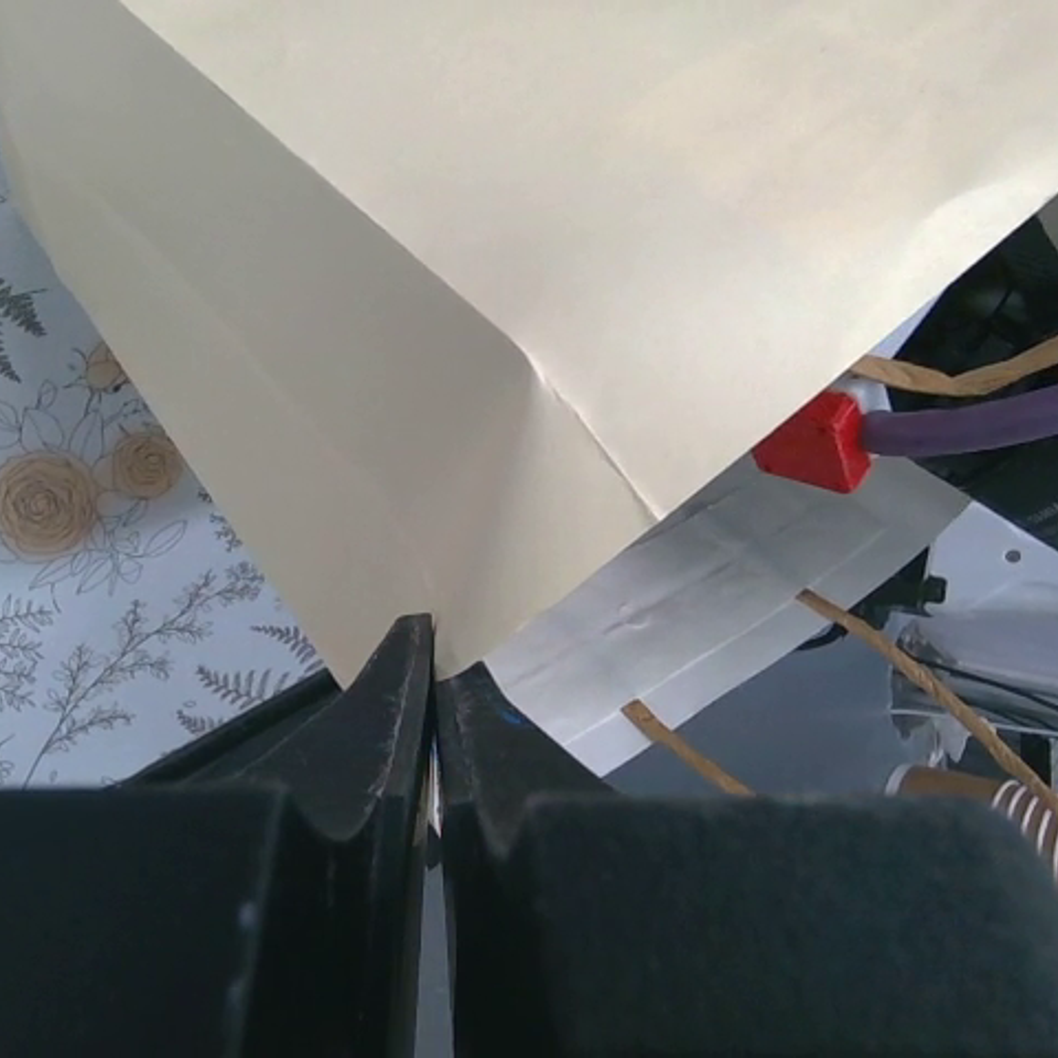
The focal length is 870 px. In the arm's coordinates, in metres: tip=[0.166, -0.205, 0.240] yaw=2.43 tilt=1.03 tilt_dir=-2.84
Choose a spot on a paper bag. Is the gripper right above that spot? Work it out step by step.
Paper bag: pixel (459, 281)
Spot straight below the gripper: (40, 555)
Offset right in the image ≈ -0.012 m (measured in the arm's xy plane; from this camera angle, the point appears right of the landing spot)
Offset up in the image ≈ 0.055 m
Image right, in the arm's axes = (cos(yaw), sin(yaw)) = (cos(2.43), sin(2.43)) = (-0.757, 0.653)
Image up, in the arm's axes = (-sin(yaw), cos(yaw)) = (-0.653, -0.757)
Move = offset right * image right + offset up * image up = -0.012 * (-0.757, 0.653) + 0.055 * (-0.653, -0.757) = (-0.027, -0.049) m
Goal = tip + move = (0.166, -0.205) + (-0.027, -0.049) = (0.139, -0.254) m
Distance to move = sqrt((-0.027)^2 + (-0.049)^2) = 0.056 m
Lined up (within 0.02 m)? 0.056 >= 0.02, so no
